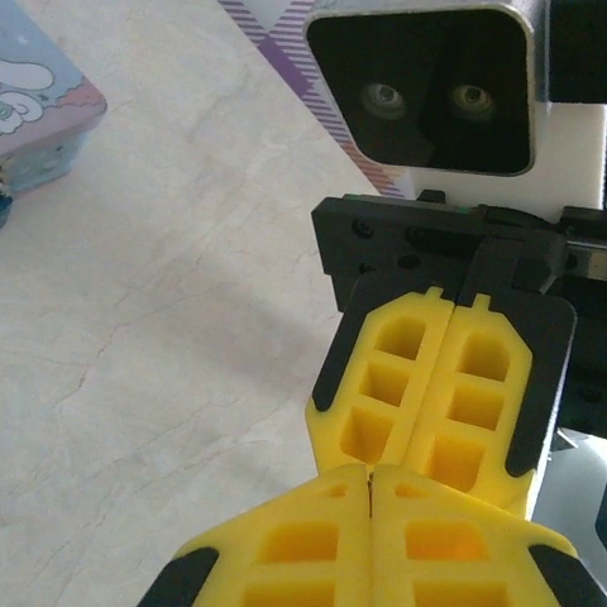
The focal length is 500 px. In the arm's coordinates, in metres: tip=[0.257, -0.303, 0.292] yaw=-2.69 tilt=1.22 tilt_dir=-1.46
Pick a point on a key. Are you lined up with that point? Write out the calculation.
Key: at (369, 486)
Going straight down, the gripper lands at: (18, 604)
Offset right in the image: about -0.008 m (measured parallel to the ground, though from here the point appears right of the landing spot)
Offset up in the image: about -0.003 m
Image right, in the arm's axes = (cos(yaw), sin(yaw)) = (cos(-2.69), sin(-2.69)) = (-0.900, -0.436)
Image up, in the arm's axes = (-sin(yaw), cos(yaw)) = (0.436, -0.900)
Move = offset right * image right + offset up * image up = -0.008 * (-0.900, -0.436) + (-0.003) * (0.436, -0.900) = (0.006, 0.006) m
Target = tip + move = (0.257, -0.303) + (0.006, 0.006) = (0.263, -0.297) m
Distance to move = sqrt(0.006^2 + 0.006^2) = 0.008 m
Lined up (within 0.02 m)? 0.008 < 0.02, so yes
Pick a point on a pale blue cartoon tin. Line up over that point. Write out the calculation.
Pale blue cartoon tin: at (20, 95)
Going straight down, the gripper lands at: (18, 604)
Offset right in the image: about -0.107 m
Offset up in the image: about 0.249 m
Image right, in the arm's axes = (cos(yaw), sin(yaw)) = (cos(-2.69), sin(-2.69)) = (-0.900, -0.436)
Image up, in the arm's axes = (-sin(yaw), cos(yaw)) = (0.436, -0.900)
Move = offset right * image right + offset up * image up = -0.107 * (-0.900, -0.436) + 0.249 * (0.436, -0.900) = (0.205, -0.177) m
Target = tip + move = (0.257, -0.303) + (0.205, -0.177) = (0.462, -0.480) m
Distance to move = sqrt(0.205^2 + (-0.177)^2) = 0.271 m
Lined up before the move (within 0.02 m)? 0.271 >= 0.02, so no
